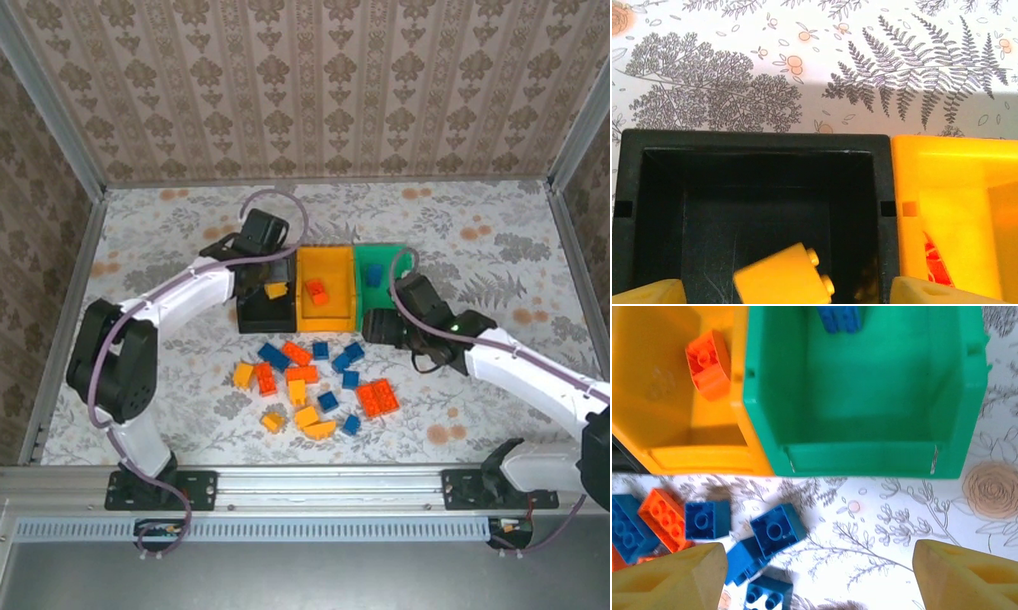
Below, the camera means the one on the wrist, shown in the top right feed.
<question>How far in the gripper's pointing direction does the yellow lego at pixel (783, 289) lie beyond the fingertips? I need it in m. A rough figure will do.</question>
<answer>0.05</answer>
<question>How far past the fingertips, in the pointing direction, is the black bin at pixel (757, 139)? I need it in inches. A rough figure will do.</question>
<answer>2</answer>
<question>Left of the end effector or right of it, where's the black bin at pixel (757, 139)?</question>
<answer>left</answer>
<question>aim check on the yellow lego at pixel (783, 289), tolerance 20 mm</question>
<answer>no</answer>
